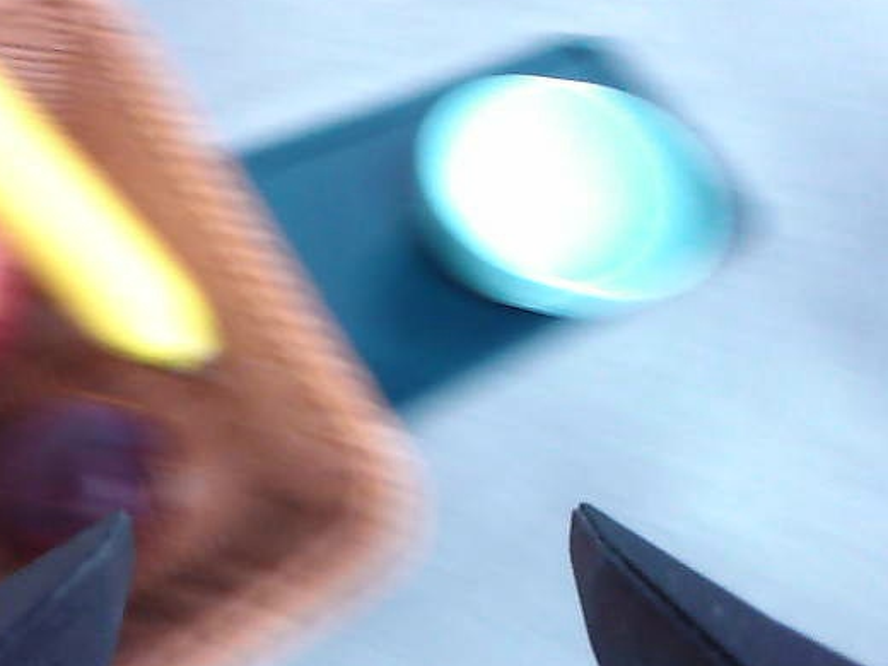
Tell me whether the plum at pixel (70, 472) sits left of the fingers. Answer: yes
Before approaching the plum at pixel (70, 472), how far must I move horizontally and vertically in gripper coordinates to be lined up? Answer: 88 mm to the left, 49 mm down
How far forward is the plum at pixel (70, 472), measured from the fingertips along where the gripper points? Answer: around 104 mm
